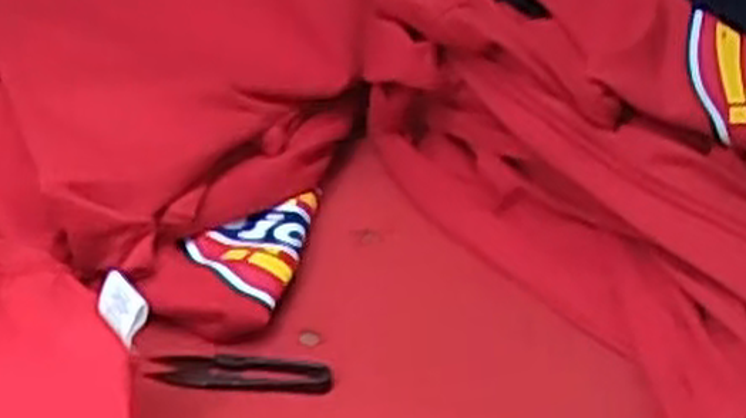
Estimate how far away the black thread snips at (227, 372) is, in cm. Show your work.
Edges: (145, 371), (333, 380)
True size ≈ 10.4 cm
Size in the image = √((333 − 145)² + (380 − 371)²) = 188 px
Focal length ≈ 1100 px
Depth = focal length × true size ÷ size in the image = 1100 × 10.4 ÷ 188 = 60.9 cm
